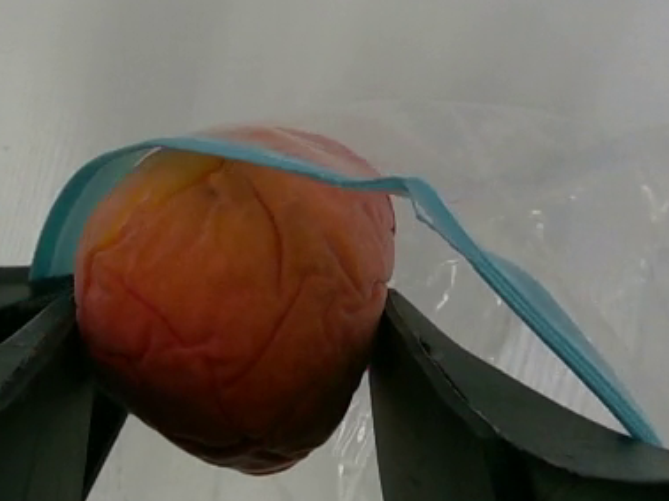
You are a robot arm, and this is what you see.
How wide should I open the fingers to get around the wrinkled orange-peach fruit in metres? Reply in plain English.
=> The real-world width of the wrinkled orange-peach fruit is close to 0.051 m.
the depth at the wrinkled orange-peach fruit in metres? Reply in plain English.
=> Along the camera's viewing axis, the wrinkled orange-peach fruit is 0.110 m out.
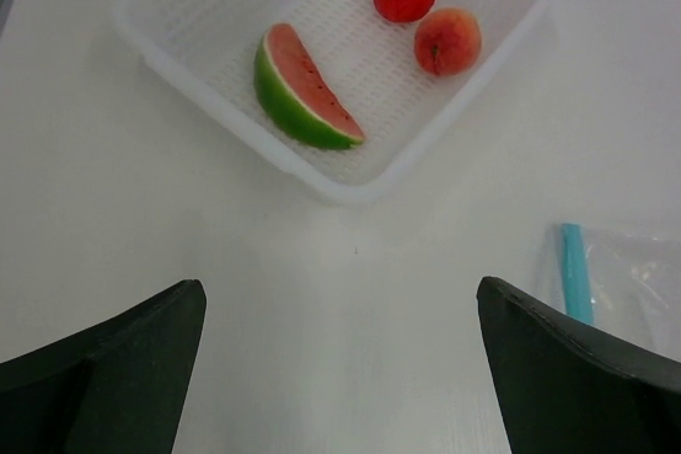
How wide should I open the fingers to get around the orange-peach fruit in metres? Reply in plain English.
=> The real-world width of the orange-peach fruit is close to 0.062 m.
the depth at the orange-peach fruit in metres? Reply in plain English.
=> Along the camera's viewing axis, the orange-peach fruit is 0.443 m out.
